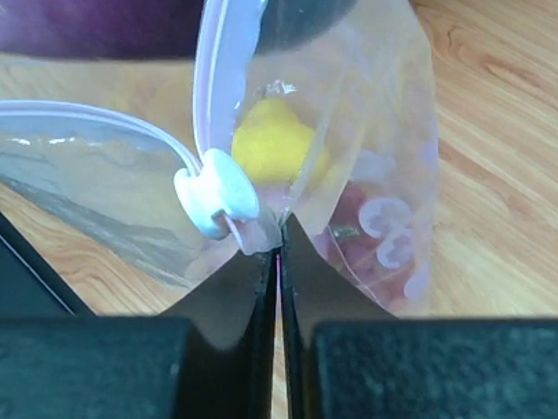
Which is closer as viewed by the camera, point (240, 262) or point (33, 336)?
point (33, 336)

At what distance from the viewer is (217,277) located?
3.92 inches

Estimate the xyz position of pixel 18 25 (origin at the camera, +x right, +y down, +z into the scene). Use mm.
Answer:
(-69, -49, 138)

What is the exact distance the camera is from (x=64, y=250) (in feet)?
1.357

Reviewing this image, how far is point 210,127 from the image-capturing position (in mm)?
109

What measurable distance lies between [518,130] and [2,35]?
38.2 centimetres

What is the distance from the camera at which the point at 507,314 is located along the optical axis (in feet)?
1.206

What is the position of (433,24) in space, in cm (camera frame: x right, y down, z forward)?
(13.7, -16.4, 46.0)

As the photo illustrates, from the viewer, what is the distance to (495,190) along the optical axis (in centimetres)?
40.0

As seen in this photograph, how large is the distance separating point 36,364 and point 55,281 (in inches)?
15.90

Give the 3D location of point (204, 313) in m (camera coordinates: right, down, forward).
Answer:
(-0.011, 0.016, 0.083)

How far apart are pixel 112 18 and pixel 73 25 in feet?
0.039

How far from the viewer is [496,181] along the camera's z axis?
1.322ft

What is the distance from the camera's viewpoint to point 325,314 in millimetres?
82

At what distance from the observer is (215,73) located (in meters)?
0.109

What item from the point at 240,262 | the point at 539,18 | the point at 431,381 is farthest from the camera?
the point at 539,18

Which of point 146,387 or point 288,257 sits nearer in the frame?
point 146,387

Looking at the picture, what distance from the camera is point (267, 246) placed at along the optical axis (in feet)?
0.389

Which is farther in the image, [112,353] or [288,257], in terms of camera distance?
[288,257]

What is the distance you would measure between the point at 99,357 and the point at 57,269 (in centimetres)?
40.9

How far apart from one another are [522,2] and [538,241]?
0.225 metres

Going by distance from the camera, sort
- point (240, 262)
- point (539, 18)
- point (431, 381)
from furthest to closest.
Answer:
point (539, 18)
point (240, 262)
point (431, 381)

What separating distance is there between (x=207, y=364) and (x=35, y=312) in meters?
0.397
